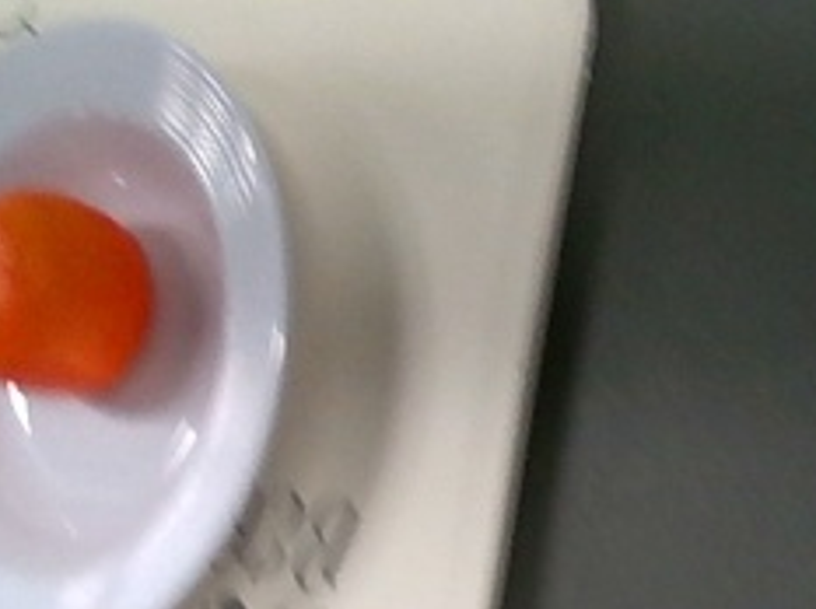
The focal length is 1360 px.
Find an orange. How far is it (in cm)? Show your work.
Location: (40, 281)
Endpoints: (17, 384), (64, 197)
Span in the image = √((64 - 17)² + (384 - 197)²) = 193 px
Physical span ≈ 6.4 cm
Depth = focal length · physical span / span in the image = 1360 · 6.4 / 193 = 45.1 cm
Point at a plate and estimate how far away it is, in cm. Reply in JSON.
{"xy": [40, 526], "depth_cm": 49.7}
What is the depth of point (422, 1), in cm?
43.1
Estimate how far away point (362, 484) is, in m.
0.427
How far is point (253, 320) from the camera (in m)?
0.419
